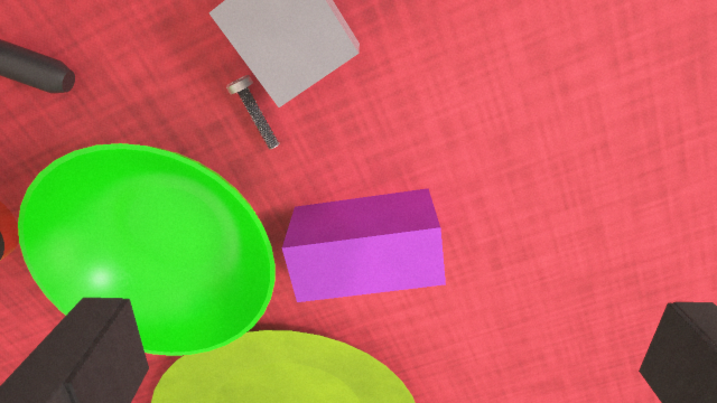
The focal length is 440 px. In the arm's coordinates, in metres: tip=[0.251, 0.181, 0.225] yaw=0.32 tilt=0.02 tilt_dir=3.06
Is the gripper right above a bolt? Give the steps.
Bolt: pixel (253, 109)
Spot straight below the gripper: (375, 103)
Error right in the image ≈ -0.072 m
Error up in the image ≈ -0.002 m
Image right, in the arm's axes = (cos(yaw), sin(yaw)) = (cos(0.32), sin(0.32)) = (0.949, 0.315)
Image up, in the arm's axes = (-sin(yaw), cos(yaw)) = (-0.315, 0.949)
Move = error right * image right + error up * image up = -0.072 * (0.949, 0.315) + (-0.002) * (-0.315, 0.949) = (-0.068, -0.025) m
Goal = tip + move = (0.251, 0.181) + (-0.068, -0.025) = (0.183, 0.156) m
Length of the move = sqrt((-0.068)^2 + (-0.025)^2) = 0.072 m
Lined up (within 0.02 m)? 0.072 >= 0.02, so no
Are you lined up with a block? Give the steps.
Block: pixel (287, 41)
Spot straight below the gripper: (375, 103)
Error right in the image ≈ -0.045 m
Error up in the image ≈ 0.039 m
Image right, in the arm's axes = (cos(yaw), sin(yaw)) = (cos(0.32), sin(0.32)) = (0.949, 0.315)
Image up, in the arm's axes = (-sin(yaw), cos(yaw)) = (-0.315, 0.949)
Move = error right * image right + error up * image up = -0.045 * (0.949, 0.315) + 0.039 * (-0.315, 0.949) = (-0.055, 0.023) m
Goal = tip + move = (0.251, 0.181) + (-0.055, 0.023) = (0.196, 0.204) m
Length of the move = sqrt((-0.055)^2 + 0.023^2) = 0.060 m
Lined up (within 0.02 m)? 0.060 >= 0.02, so no
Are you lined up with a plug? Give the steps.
Plug: pixel (35, 68)
Spot straight below the gripper: (375, 103)
Error right in the image ≈ -0.190 m
Error up in the image ≈ 0.021 m
Image right, in the arm's axes = (cos(yaw), sin(yaw)) = (cos(0.32), sin(0.32)) = (0.949, 0.315)
Image up, in the arm's axes = (-sin(yaw), cos(yaw)) = (-0.315, 0.949)
Move = error right * image right + error up * image up = -0.190 * (0.949, 0.315) + 0.021 * (-0.315, 0.949) = (-0.187, -0.040) m
Goal = tip + move = (0.251, 0.181) + (-0.187, -0.040) = (0.064, 0.141) m
Length of the move = sqrt((-0.187)^2 + (-0.040)^2) = 0.191 m
Lined up (within 0.02 m)? 0.191 >= 0.02, so no
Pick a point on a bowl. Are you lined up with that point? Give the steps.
Bowl: pixel (149, 244)
Spot straight below the gripper: (375, 103)
Error right in the image ≈ -0.157 m
Error up in the image ≈ -0.103 m
Image right, in the arm's axes = (cos(yaw), sin(yaw)) = (cos(0.32), sin(0.32)) = (0.949, 0.315)
Image up, in the arm's axes = (-sin(yaw), cos(yaw)) = (-0.315, 0.949)
Move = error right * image right + error up * image up = -0.157 * (0.949, 0.315) + (-0.103) * (-0.315, 0.949) = (-0.117, -0.147) m
Goal = tip + move = (0.251, 0.181) + (-0.117, -0.147) = (0.134, 0.034) m
Length of the move = sqrt((-0.117)^2 + (-0.147)^2) = 0.188 m
Lined up (within 0.02 m)? 0.188 >= 0.02, so no
